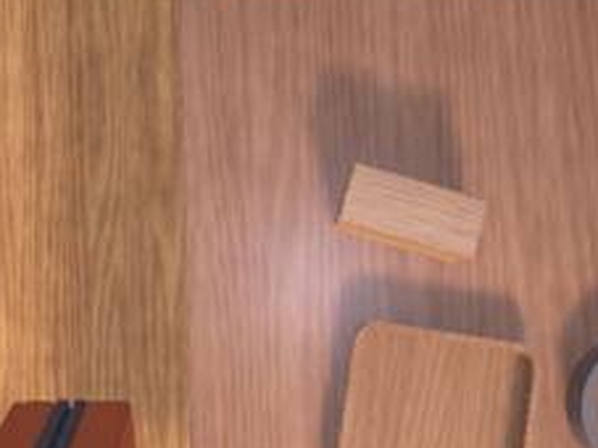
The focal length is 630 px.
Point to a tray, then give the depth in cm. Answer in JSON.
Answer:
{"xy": [435, 436], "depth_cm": 42.3}

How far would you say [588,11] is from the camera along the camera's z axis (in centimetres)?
47.2

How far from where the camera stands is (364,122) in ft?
1.49

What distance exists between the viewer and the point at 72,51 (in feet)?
3.64

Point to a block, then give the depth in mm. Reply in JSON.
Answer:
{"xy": [409, 214], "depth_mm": 401}

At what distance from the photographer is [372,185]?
403 mm

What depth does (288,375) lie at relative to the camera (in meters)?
0.43

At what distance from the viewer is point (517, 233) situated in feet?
1.47

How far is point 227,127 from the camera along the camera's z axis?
45.0cm
